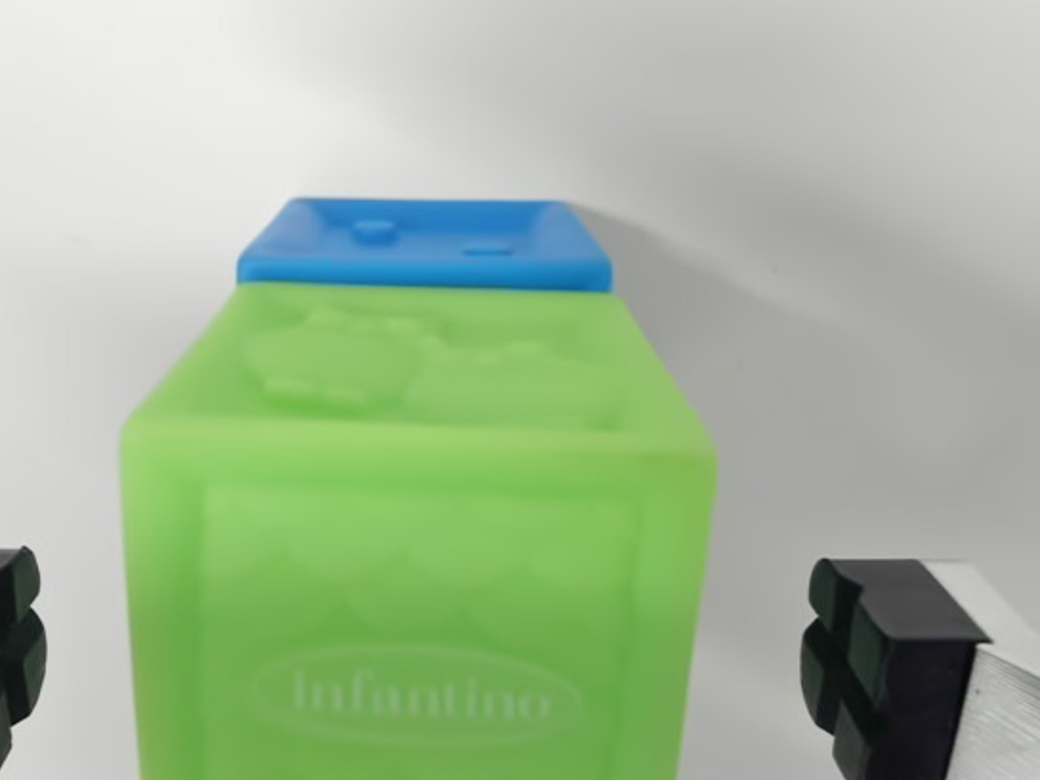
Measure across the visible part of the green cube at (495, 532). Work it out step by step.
Physical span ≈ 5.3 cm
Endpoints: (126, 532), (707, 532)
Span in the image = 707 - 126 = 581 px
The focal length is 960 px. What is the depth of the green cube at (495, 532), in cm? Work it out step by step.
Depth = focal length × physical span / span in the image = 960 × 5.3 / 581 = 8.8 cm
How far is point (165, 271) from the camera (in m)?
0.191
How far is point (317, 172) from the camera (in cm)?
18.6
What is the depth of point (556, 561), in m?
0.090
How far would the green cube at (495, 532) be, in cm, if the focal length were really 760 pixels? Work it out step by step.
Depth = focal length × physical span / span in the image = 760 × 5.3 / 581 = 6.9 cm
